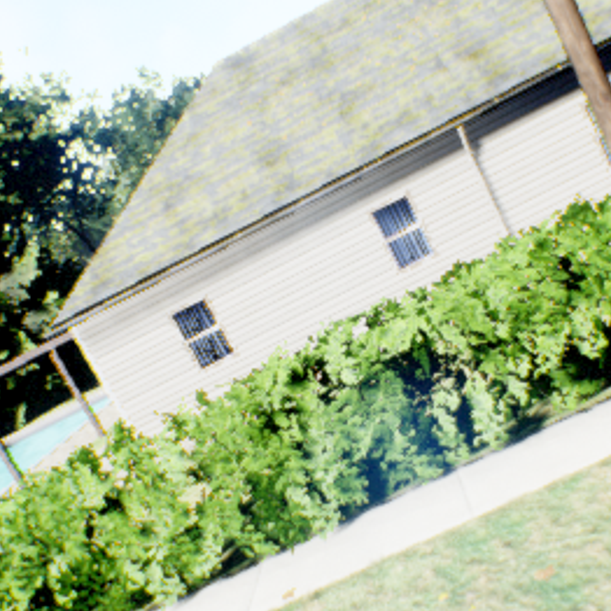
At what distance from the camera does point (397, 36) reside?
1820 centimetres

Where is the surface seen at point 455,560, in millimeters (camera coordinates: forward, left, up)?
(5743, -1203, -2019)

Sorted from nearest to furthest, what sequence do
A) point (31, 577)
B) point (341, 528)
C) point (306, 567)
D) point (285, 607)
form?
point (285, 607), point (306, 567), point (341, 528), point (31, 577)

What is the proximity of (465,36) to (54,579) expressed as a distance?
14285mm

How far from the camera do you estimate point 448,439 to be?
7.43 metres

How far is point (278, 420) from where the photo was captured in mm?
7465

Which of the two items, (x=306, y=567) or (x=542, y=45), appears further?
(x=542, y=45)

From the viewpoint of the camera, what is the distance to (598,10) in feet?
51.4

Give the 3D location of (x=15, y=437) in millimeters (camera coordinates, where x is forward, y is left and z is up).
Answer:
(38212, 14319, -6635)

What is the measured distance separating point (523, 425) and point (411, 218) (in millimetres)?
9755

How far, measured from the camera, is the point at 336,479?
748cm

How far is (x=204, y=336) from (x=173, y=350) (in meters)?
0.76

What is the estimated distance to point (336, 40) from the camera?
19.2 metres

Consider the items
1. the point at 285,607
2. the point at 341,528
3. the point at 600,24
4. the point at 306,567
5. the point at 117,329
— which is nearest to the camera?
the point at 285,607

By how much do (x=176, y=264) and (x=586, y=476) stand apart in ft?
39.5

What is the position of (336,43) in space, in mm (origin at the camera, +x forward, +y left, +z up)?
(19148, -876, 6616)

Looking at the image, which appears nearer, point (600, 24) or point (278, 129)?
point (600, 24)

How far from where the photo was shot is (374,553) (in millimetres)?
6577

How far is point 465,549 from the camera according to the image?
19.1 ft

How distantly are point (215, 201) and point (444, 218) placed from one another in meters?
5.18

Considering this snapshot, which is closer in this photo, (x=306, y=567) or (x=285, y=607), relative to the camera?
(x=285, y=607)

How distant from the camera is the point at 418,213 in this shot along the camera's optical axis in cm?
1615

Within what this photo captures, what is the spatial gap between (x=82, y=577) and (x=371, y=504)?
305 centimetres
